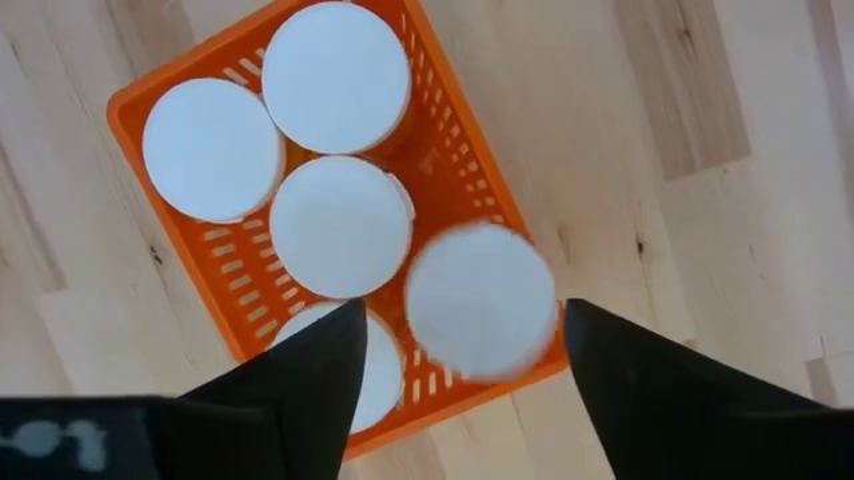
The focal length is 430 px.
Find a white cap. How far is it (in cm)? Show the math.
Pixel: (336, 80)
Endpoints: (262, 78), (410, 78)
Apparent size = 410 - 262 = 148 px
Actual size ≈ 4.6 cm
Distance = focal length * actual size / apparent size = 430 * 4.6 / 148 = 13.4 cm
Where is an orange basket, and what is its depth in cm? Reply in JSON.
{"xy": [256, 284], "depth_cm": 17.3}
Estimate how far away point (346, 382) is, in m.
0.088
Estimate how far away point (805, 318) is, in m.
0.196
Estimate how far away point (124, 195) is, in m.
0.212
